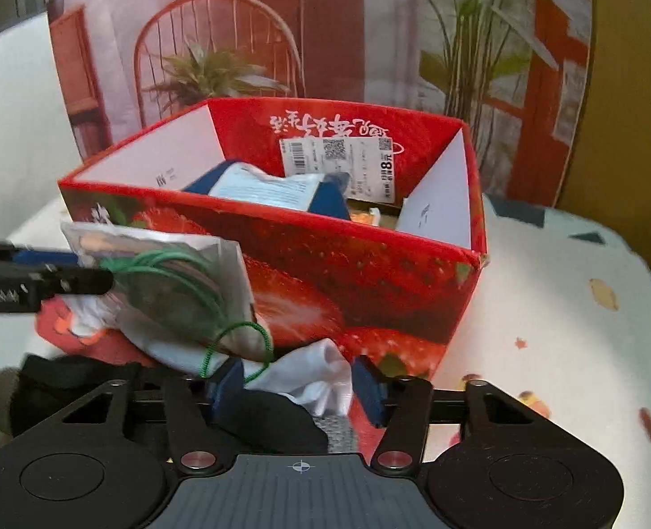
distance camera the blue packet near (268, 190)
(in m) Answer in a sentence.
The camera is separated from the blue packet near (268, 190) by 0.276 m.

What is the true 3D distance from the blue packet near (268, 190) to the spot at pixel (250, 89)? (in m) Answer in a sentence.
The straight-line distance between the blue packet near (268, 190) and the spot at pixel (250, 89) is 0.428 m.

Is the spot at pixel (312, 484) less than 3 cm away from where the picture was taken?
Nope.

